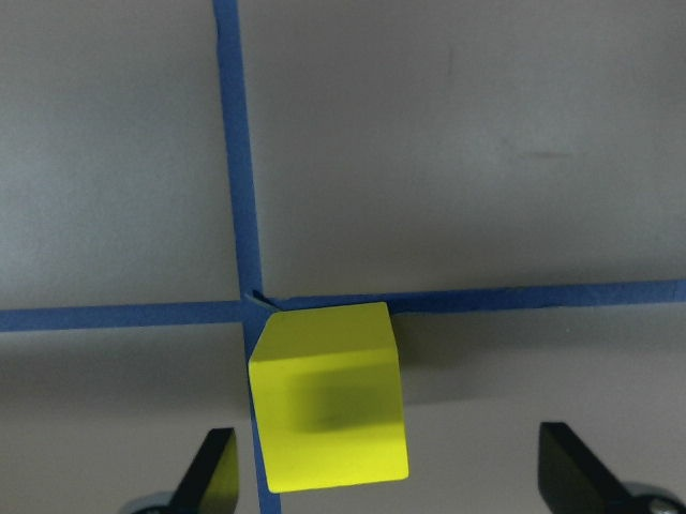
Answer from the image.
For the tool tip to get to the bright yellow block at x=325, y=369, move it 0.02 m to the left, 0.02 m up and 0.00 m forward.
